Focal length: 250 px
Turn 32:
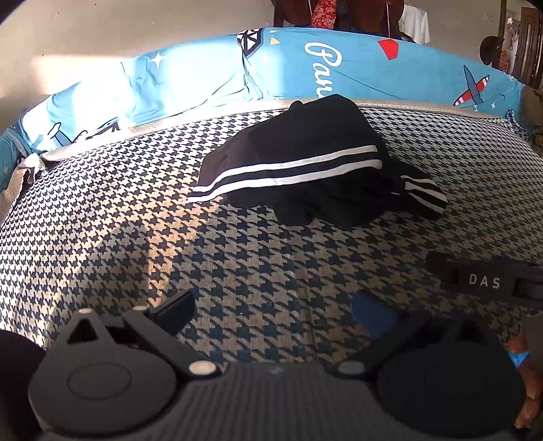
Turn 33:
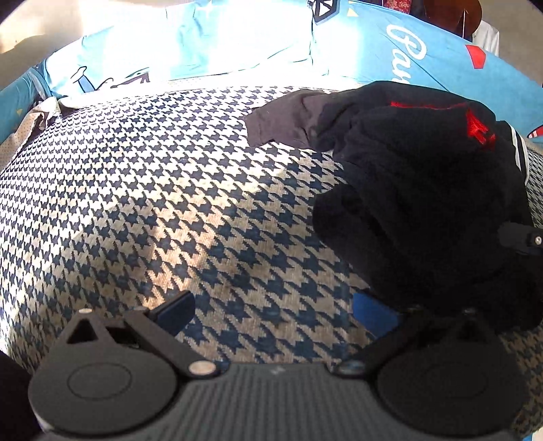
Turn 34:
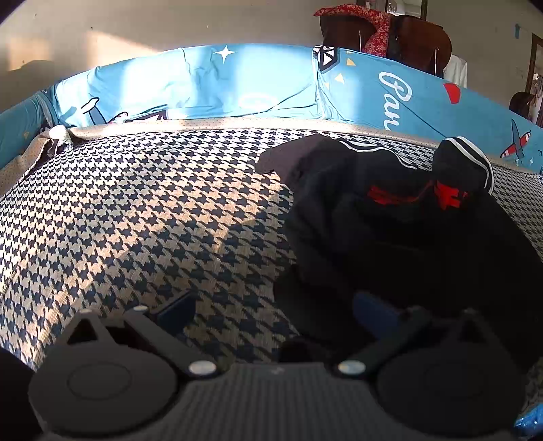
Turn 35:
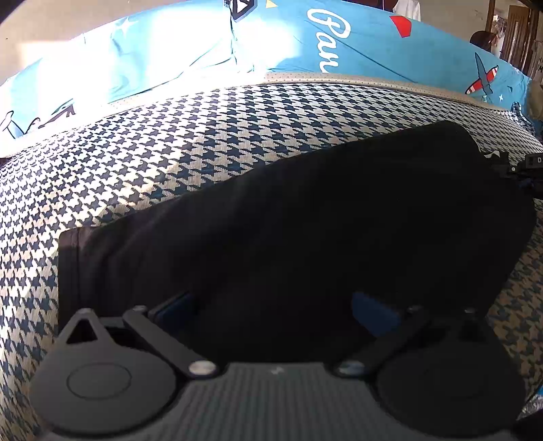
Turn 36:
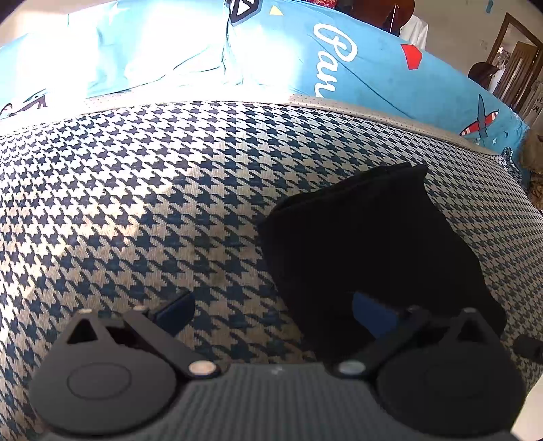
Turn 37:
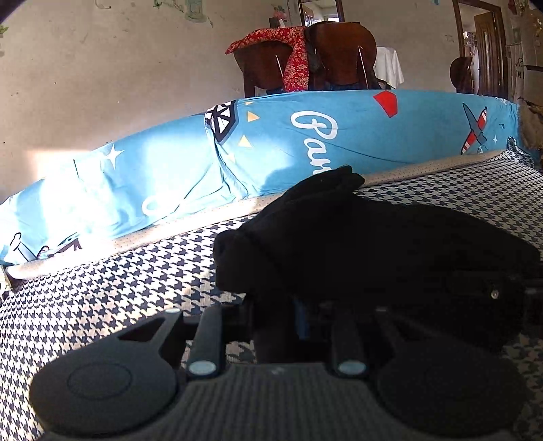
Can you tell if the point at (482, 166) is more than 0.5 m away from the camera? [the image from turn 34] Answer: no
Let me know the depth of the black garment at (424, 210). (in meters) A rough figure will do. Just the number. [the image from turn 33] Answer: 0.18
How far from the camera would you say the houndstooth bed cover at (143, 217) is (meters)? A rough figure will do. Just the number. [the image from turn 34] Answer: 0.27
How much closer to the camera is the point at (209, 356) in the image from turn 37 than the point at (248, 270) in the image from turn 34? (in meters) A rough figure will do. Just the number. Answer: 0.16
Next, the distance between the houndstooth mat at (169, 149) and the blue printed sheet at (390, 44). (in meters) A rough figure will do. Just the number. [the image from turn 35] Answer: 0.46
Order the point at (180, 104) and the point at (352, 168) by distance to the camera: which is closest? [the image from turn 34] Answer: point at (352, 168)
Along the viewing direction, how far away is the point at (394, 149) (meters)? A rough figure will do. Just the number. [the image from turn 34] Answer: 0.43
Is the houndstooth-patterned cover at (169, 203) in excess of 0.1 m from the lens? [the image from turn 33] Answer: yes
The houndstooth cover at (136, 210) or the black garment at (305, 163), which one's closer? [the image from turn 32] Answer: black garment
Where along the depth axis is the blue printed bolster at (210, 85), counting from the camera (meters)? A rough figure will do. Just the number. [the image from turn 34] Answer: 0.44
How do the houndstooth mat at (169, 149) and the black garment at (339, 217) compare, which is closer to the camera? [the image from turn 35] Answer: black garment
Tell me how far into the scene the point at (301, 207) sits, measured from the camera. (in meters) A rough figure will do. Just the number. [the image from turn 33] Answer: 0.23
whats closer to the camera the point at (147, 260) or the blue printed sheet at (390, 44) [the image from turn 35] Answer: point at (147, 260)
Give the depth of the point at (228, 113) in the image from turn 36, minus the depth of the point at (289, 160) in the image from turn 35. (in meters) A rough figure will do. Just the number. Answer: 0.10
